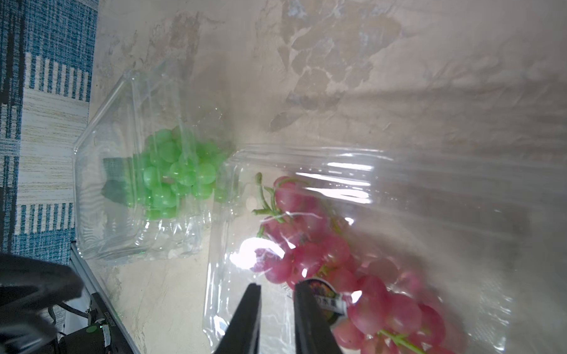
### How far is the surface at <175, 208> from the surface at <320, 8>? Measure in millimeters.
248

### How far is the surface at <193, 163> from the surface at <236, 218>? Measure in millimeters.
68

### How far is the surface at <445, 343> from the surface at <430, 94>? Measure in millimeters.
138

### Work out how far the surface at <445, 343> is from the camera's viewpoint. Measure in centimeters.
12.5

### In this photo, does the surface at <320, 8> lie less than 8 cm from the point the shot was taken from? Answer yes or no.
no

